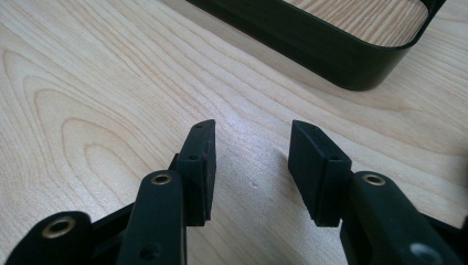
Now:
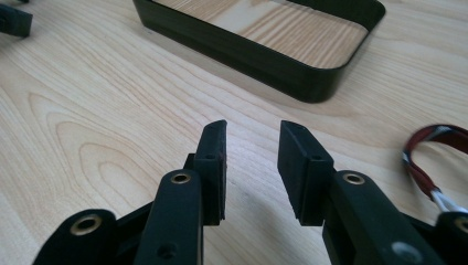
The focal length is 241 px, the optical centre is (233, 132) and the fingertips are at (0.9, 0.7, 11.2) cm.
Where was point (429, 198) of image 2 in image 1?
out of view
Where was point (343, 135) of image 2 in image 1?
[393, 133]
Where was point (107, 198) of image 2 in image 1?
[93, 190]
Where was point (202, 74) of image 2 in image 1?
[219, 44]
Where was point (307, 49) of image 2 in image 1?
[351, 22]
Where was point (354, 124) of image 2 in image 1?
[407, 121]
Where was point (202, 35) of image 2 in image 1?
out of view
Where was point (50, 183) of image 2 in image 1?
[21, 166]
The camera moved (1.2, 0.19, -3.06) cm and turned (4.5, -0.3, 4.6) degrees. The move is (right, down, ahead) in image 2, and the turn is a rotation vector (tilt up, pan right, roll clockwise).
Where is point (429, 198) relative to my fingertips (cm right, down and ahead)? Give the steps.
Match in image 1: out of view, so can't triangulate
Estimated depth ≈ 12.4 cm
Right of the camera = (x − centre x) × depth / focal length = (429 − 233) × 12.4 / 241 = 10.1 cm
Down from the camera = (y − centre y) × depth / focal length = (198 − 132) × 12.4 / 241 = 3.4 cm
From the fingertips = (right, down, depth) − fingertips = (10.1, 3.4, 12.4) − (0.9, 0.7, 11.2) = (9.2, 2.7, 1.2) cm
Would closing now pinch that exact spot? no
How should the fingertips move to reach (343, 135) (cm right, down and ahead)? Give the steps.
Match in image 1: (393, 133)
Lens distortion: small
With the camera's turn undone = (393, 133) rotated by (-4.5, 0.3, -4.6) degrees = (395, 139)
Parallax in x = 395 − 343 = 52 px
Pixels from centre = 395 − 233 = 162 px
Depth = (focal length × move right − pixels from centre × move ahead) / parallax = (241 × 1.2 − 162 × (-3.06)) / 52 = (289.2 − (-495.72)) / 52 = 784.92 / 52 = 15.1 cm
Right of the camera = (x − centre x) × depth / focal length = (343 − 233) × 15.1 / 241 = 6.9 cm
Down from the camera = (y − centre y) × depth / focal length = (135 − 132) × 15.1 / 241 = 0.2 cm
From the fingertips = (right, down, depth) − fingertips = (6.9, 0.2, 15.1) − (0.9, 0.7, 11.2) = (6.0, -0.5, 3.9) cm
Would closing now pinch that exact spot? no
